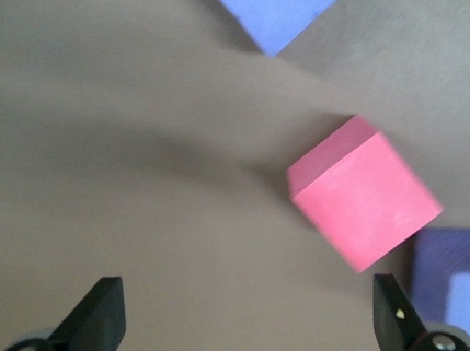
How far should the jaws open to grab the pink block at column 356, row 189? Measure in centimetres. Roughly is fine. Probably around 6 centimetres.
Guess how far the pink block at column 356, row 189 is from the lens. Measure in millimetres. The pink block at column 356, row 189 sits about 233 millimetres away.
